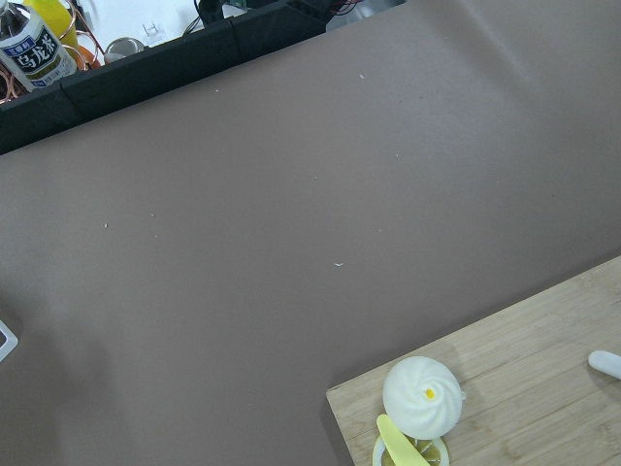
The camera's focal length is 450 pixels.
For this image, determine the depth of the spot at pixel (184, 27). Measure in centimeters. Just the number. 66.3
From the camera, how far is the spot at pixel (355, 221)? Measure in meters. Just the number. 0.437
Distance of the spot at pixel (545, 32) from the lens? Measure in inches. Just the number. 20.1
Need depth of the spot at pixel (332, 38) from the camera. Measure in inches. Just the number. 20.6
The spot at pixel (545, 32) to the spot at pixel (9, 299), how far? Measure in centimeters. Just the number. 63.0
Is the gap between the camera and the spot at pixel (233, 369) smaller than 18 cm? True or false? False.
